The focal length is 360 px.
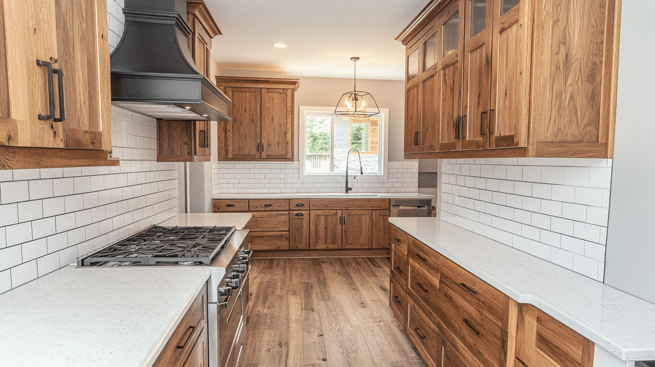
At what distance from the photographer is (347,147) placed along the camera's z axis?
573 centimetres

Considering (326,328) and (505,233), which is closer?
(505,233)

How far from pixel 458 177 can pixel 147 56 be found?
2385mm

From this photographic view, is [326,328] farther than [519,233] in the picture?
Yes

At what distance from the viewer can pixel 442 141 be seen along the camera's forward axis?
2461 mm

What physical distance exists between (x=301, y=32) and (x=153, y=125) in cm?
176

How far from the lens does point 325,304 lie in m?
3.50

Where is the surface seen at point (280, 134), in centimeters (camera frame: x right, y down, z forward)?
(-67, -71, 514)

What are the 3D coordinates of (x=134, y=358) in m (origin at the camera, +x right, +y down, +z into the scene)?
(-0.47, 0.43, 0.88)

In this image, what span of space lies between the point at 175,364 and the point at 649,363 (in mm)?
1459

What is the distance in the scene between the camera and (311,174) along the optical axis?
5.59m

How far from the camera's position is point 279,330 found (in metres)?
2.96

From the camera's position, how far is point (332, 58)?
4555 mm

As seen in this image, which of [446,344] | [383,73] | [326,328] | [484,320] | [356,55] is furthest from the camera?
[383,73]

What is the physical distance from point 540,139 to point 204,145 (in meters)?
2.57

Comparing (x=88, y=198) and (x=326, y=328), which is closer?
(x=88, y=198)

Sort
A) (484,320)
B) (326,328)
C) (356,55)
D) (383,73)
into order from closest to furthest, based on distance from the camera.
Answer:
(484,320) → (326,328) → (356,55) → (383,73)

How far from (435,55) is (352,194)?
3117mm

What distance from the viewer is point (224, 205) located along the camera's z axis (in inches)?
191

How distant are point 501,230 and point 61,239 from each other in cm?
242

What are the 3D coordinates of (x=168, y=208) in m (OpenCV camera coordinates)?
(-1.40, 0.22, 3.14)

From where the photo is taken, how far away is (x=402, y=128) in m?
5.77

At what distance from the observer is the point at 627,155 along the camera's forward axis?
145cm
